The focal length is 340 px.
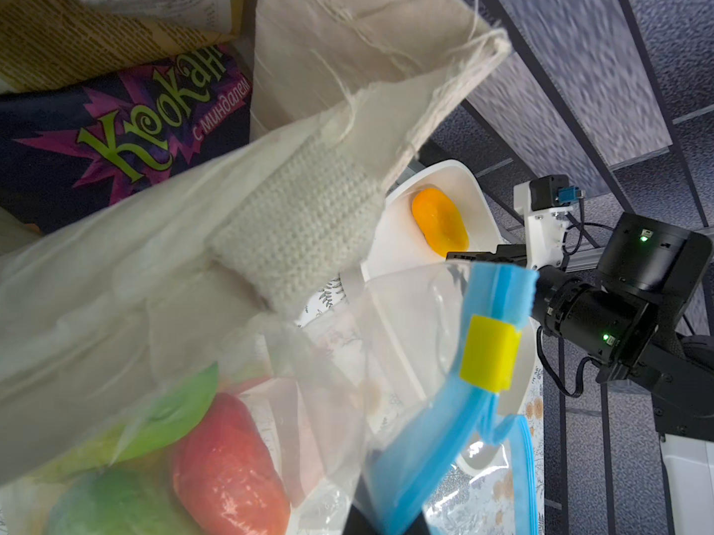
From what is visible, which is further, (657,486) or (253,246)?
(657,486)

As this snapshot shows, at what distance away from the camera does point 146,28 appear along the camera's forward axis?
0.181 metres

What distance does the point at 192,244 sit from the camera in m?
0.083

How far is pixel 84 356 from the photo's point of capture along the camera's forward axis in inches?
2.92

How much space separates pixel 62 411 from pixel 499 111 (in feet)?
1.720

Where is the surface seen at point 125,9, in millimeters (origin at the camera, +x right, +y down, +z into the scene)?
(-87, -91, 135)

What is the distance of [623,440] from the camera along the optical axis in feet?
2.067

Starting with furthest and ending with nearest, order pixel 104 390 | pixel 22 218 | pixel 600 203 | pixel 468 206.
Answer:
pixel 600 203, pixel 468 206, pixel 22 218, pixel 104 390

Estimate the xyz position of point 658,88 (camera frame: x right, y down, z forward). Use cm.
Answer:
(37.0, -20.6, 39.1)

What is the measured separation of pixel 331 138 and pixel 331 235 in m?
0.031

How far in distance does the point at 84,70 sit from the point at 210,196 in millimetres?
149

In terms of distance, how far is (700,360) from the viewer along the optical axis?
0.246 meters

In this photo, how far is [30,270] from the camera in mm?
93

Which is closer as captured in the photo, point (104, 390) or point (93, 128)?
point (104, 390)

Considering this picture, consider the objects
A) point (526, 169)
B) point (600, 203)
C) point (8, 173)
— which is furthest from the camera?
point (600, 203)

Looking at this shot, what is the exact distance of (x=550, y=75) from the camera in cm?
40.4

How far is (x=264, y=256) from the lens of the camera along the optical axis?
7.5cm

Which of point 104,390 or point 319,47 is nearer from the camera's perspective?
point 104,390

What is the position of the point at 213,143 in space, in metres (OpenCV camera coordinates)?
(-0.100, -0.082, 0.247)

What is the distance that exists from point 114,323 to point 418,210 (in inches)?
17.49

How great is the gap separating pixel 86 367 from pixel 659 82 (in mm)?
572

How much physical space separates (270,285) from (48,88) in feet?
0.622

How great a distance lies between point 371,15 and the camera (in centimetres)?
11.5
